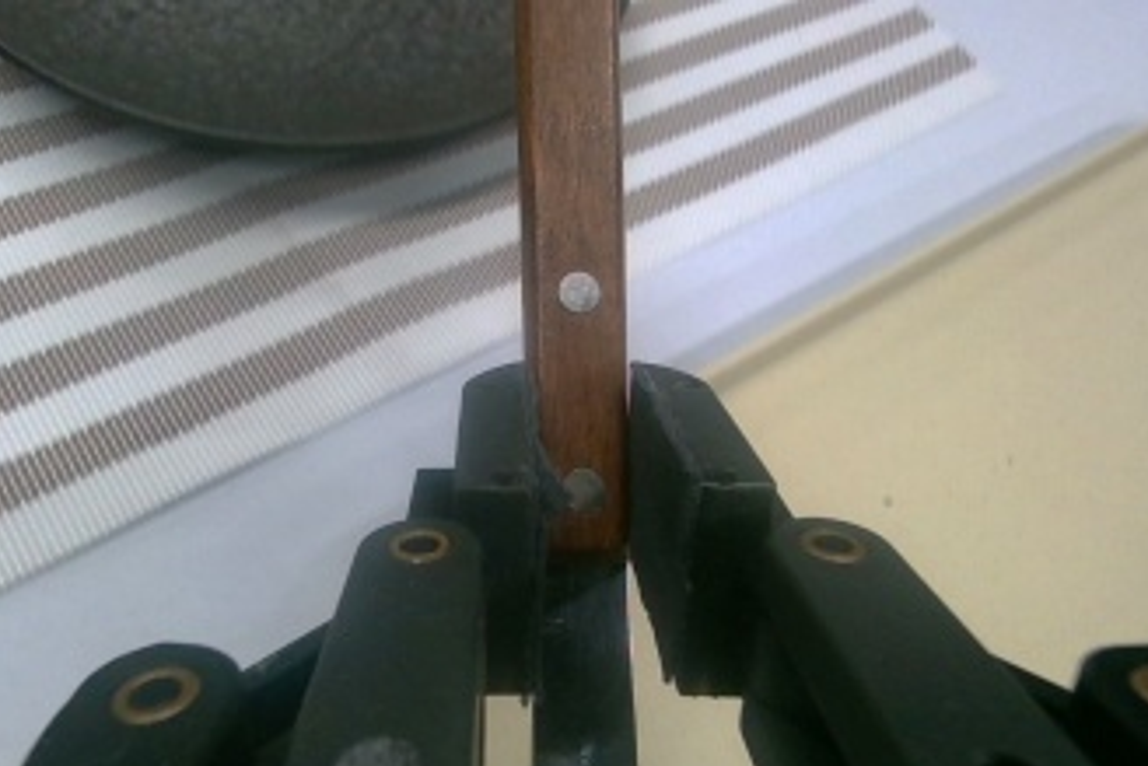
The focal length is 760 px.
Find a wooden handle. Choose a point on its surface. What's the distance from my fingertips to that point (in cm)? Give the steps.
Where the fingertips would meet: at (573, 463), depth: about 11.2 cm
Wooden handle: at (561, 309), depth: about 9.8 cm
Forward = object depth - fingertip depth = 9.8 - 11.2 = -1.4 cm
Right of the fingertips: about -0.3 cm
Down from the fingertips: about -2.1 cm
Total distance = sqrt(forward^2 + right^2 + down^2) = sqrt((-1.4)^2 + (-0.3)^2 + (-2.1)^2) = 2.5 cm
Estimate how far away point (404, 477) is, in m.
0.175
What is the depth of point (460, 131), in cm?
22.3
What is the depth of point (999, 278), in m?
0.233
